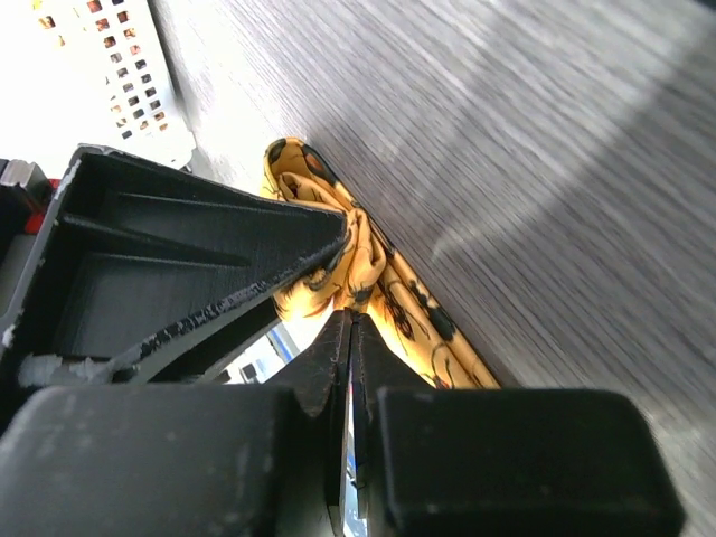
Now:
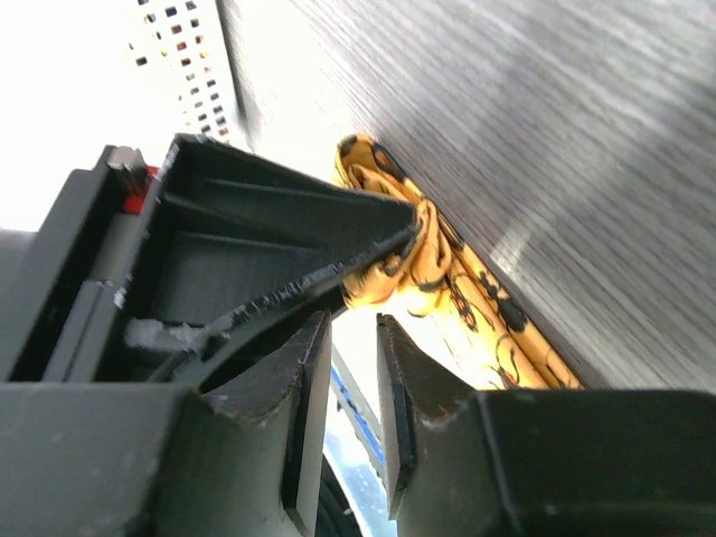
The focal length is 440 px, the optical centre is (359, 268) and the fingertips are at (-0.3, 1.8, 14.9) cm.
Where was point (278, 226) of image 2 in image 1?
[199, 243]
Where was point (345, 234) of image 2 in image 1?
[269, 249]
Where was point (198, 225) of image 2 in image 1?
[108, 245]
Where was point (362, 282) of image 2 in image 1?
[289, 298]
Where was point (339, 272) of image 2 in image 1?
[262, 291]
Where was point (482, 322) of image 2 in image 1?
[418, 330]
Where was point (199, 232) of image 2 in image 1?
[110, 252]
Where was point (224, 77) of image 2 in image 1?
[155, 58]
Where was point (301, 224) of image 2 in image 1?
[225, 239]
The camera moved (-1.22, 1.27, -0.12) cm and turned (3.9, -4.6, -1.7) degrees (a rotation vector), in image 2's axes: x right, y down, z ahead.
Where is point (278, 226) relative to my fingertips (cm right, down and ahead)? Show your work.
Same point in image 1: (199, 243)
Lens distortion: small
Without the rotation = (199, 243) rotated by (-3.9, 4.6, 1.7) degrees = (239, 269)
Disparity in y = 269 - 226 = 43 px
Pixels from centre = 269 - 268 = 1 px
Depth = (focal length * move down - pixels from centre * move ahead) / disparity = (440 * 1.27 - 1 * (-0.12)) / 43 = (558.8 - (-0.12)) / 43 = 558.92 / 43 = 13.0 cm
Right of the camera = (x - centre x) * depth / focal length = (278 - 359) * 13.0 / 440 = -2.4 cm
Down from the camera = (y - centre y) * depth / focal length = (226 - 268) * 13.0 / 440 = -1.2 cm
From the fingertips = (right, down, depth) - fingertips = (-2.4, -1.2, 13.0) - (-0.3, 1.8, 14.9) = (-2.1, -3.0, -1.9) cm
Between the fingers? no
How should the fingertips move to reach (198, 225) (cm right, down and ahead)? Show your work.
Same point in image 1: (108, 245)
Lens distortion: small
Without the rotation = (108, 245) rotated by (-3.9, 4.6, 1.7) degrees = (154, 269)
Disparity in x = 154 - 198 = -44 px
Pixels from centre = 154 - 359 = -205 px
Depth = (focal length * move right - pixels from centre * move ahead) / disparity = (440 * (-1.22) - (-205) * (-0.12)) / (-44) = (-536.8 - 24.6) / (-44) = -561.4 / (-44) = 12.8 cm
Right of the camera = (x - centre x) * depth / focal length = (198 - 359) * 12.8 / 440 = -4.7 cm
Down from the camera = (y - centre y) * depth / focal length = (225 - 268) * 12.8 / 440 = -1.3 cm
From the fingertips = (right, down, depth) - fingertips = (-4.7, -1.3, 12.8) - (-0.3, 1.8, 14.9) = (-4.4, -3.1, -2.1) cm
Between the fingers? no
